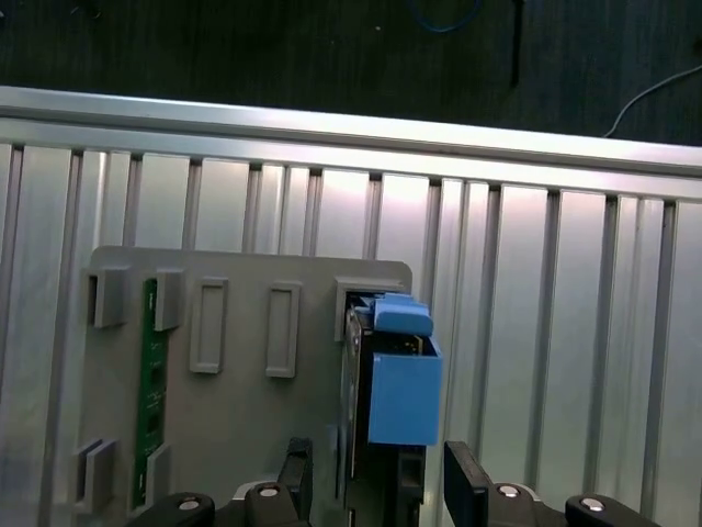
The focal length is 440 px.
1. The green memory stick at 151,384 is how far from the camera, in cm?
Somewhere near 25.8 centimeters.
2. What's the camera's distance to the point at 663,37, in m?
Maybe 1.100 meters.
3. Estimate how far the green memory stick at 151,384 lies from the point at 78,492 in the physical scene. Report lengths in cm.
Somewhere around 7.6 centimeters.
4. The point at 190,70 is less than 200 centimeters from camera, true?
yes
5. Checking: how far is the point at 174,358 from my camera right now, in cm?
Somewhere near 27.5 centimeters.
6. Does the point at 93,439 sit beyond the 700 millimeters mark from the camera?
no
